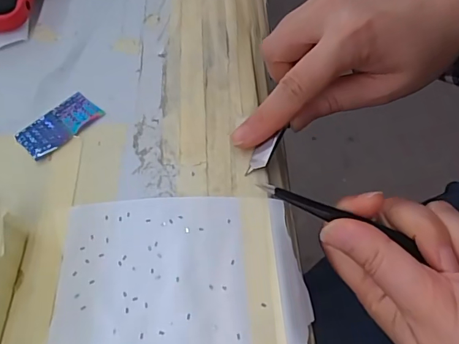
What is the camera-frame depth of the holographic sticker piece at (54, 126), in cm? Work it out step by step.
Opposite edges: (25, 149), (93, 102)
Real size parallel to the image plane ≈ 4.8 cm
Size in the image = √((93 − 25)² + (149 − 102)²) = 83 px
Focal length ≈ 430 px
Distance = focal length × real size ÷ size in the image = 430 × 4.8 ÷ 83 = 24.9 cm
